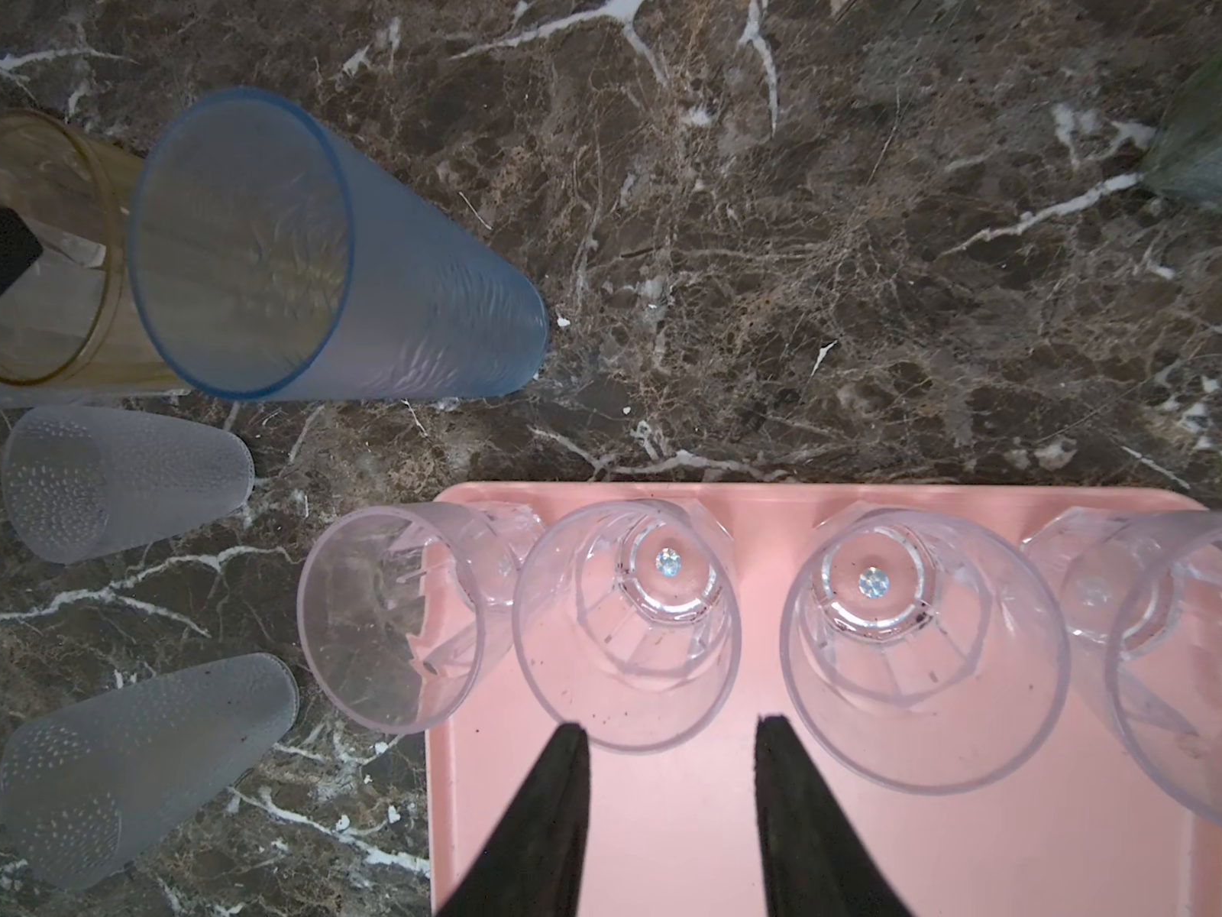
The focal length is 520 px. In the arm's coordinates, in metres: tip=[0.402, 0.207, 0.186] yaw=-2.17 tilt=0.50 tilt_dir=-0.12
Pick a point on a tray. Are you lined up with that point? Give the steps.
Tray: at (1073, 838)
Going straight down, the gripper lands at: (725, 607)
Offset right in the image ~ 0.147 m
Offset up in the image ~ -0.118 m
Image right, in the arm's axes = (cos(yaw), sin(yaw)) = (cos(-2.17), sin(-2.17)) = (-0.564, -0.826)
Image up, in the arm's axes = (-sin(yaw), cos(yaw)) = (0.826, -0.564)
Move = offset right * image right + offset up * image up = 0.147 * (-0.564, -0.826) + (-0.118) * (0.826, -0.564) = (-0.180, -0.055) m
Target = tip + move = (0.402, 0.207) + (-0.180, -0.055) = (0.222, 0.152) m
Distance to move = sqrt((-0.180)**2 + (-0.055)**2) = 0.188 m
Lined up (within 0.02 m)? 0.188 >= 0.02, so no
